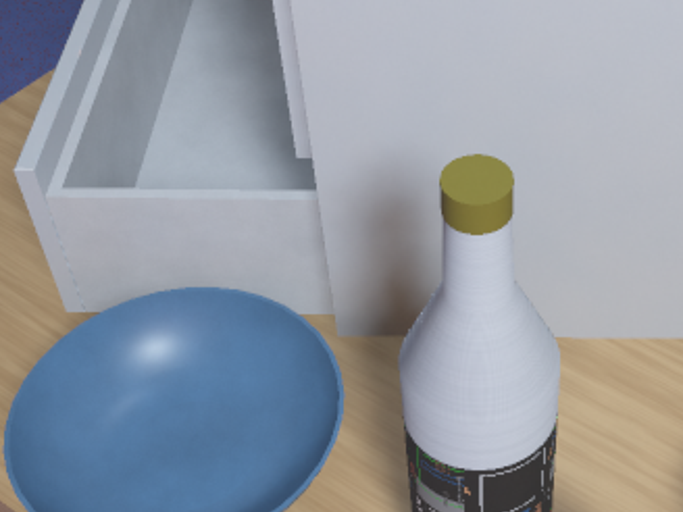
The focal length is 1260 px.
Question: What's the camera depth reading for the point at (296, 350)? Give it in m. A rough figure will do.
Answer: 0.81

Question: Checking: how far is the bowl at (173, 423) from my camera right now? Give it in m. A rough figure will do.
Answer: 0.81

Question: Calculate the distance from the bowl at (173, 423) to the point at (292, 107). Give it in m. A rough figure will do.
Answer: 0.22

